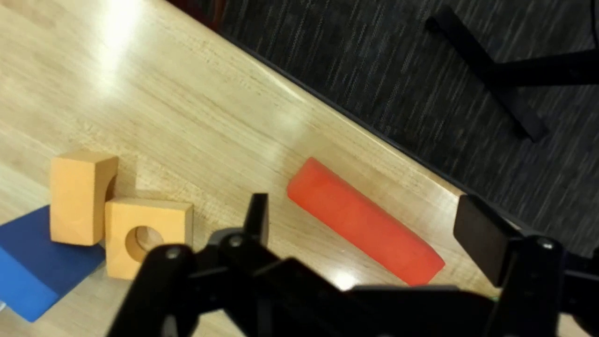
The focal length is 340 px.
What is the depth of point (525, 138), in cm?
135.5
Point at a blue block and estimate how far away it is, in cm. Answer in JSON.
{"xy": [42, 262], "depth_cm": 28.3}
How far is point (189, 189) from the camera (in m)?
0.34
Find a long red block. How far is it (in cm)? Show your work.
Pixel: (365, 224)
Endpoints: (295, 173), (434, 276)
Size in pixels = sqrt((434 - 295)**2 + (276 - 173)**2) = 173 px
Real size ~ 15.4 cm
Distance = focal length * real size / size in pixels = 340 * 15.4 / 173 = 30.3 cm
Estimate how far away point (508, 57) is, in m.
1.28
